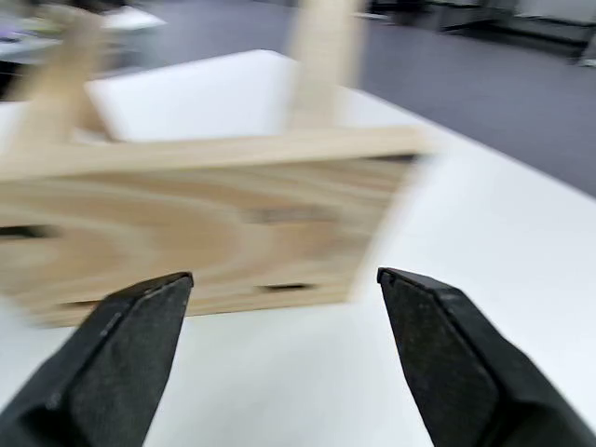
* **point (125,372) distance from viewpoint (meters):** 0.062
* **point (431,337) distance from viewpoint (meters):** 0.069
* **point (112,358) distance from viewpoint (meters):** 0.058
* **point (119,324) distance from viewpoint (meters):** 0.061
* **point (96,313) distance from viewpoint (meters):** 0.064
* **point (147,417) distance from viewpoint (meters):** 0.072
